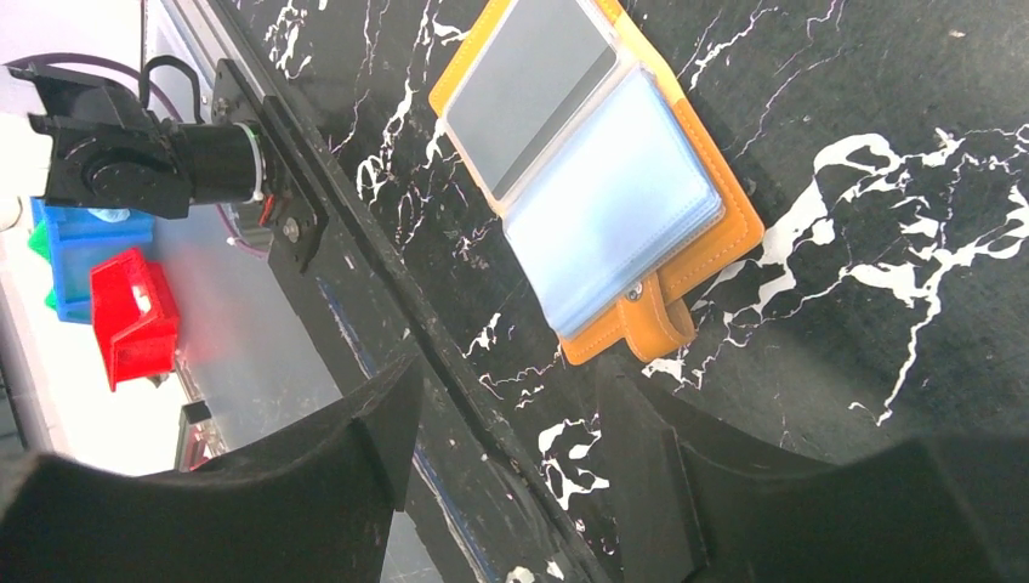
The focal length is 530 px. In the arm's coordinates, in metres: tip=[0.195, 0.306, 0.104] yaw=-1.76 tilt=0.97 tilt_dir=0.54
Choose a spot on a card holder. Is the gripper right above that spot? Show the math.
Card holder: pixel (644, 318)
Where the gripper would land: (626, 322)
Error right in the picture ≈ 0.007 m
Error up in the picture ≈ 0.003 m
Picture right, in the arm's axes = (cos(yaw), sin(yaw)) = (cos(-1.76), sin(-1.76)) = (-0.188, -0.982)
Picture up, in the arm's axes = (-sin(yaw), cos(yaw)) = (0.982, -0.188)
Move = error right × picture right + error up × picture up = 0.007 × (-0.188, -0.982) + 0.003 × (0.982, -0.188) = (0.002, -0.007) m
Target = tip + move = (0.195, 0.306) + (0.002, -0.007) = (0.197, 0.299) m
Length of the move = √(0.002² + (-0.007)²) = 0.007 m
Lined up (within 0.02 m)? 0.007 < 0.02, so yes
